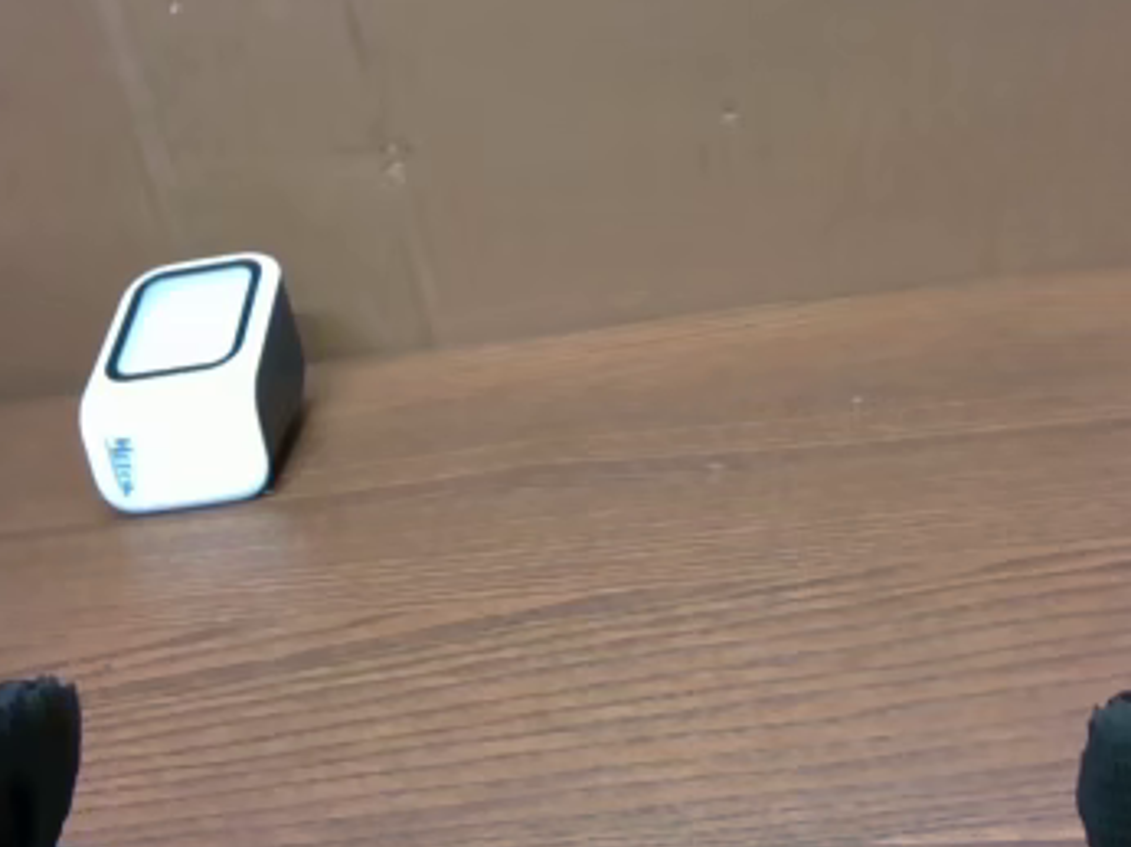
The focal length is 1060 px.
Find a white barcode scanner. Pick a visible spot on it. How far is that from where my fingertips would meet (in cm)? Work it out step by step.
Where the fingertips would meet: at (576, 742), depth ≈ 9.5 cm
White barcode scanner: at (191, 400), depth ≈ 50.5 cm
Ahead = object depth - fingertip depth = 50.5 - 9.5 = 41.0 cm
Right of the fingertips ≈ -18.4 cm
Down from the fingertips ≈ -1.2 cm
Total distance = √(ahead² + right² + down²) = √(41.0² + (-18.4)² + (-1.2)²) = 45.0 cm
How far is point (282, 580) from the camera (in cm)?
45.6
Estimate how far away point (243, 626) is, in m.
0.431
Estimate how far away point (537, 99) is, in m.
0.594
